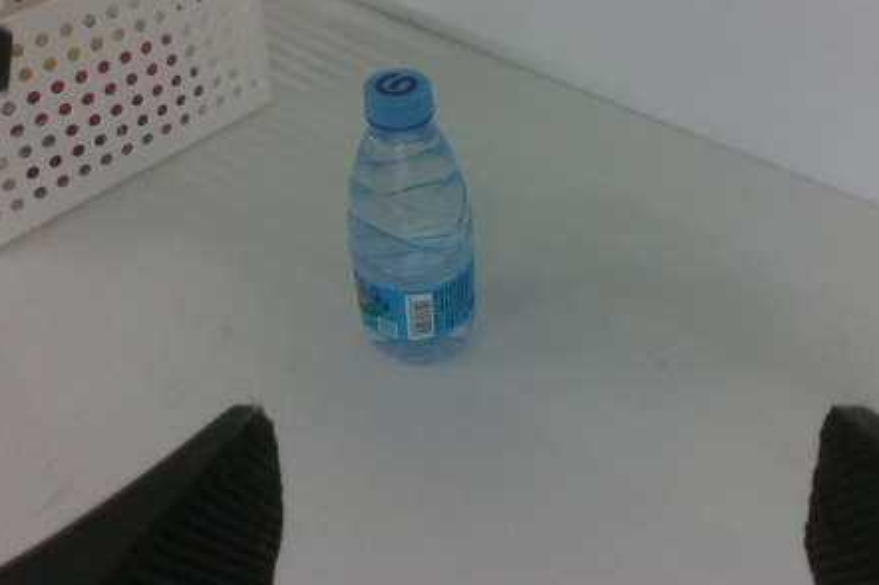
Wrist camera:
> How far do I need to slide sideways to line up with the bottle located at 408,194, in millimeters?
left: 52
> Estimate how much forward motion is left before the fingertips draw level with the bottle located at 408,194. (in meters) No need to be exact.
0.30
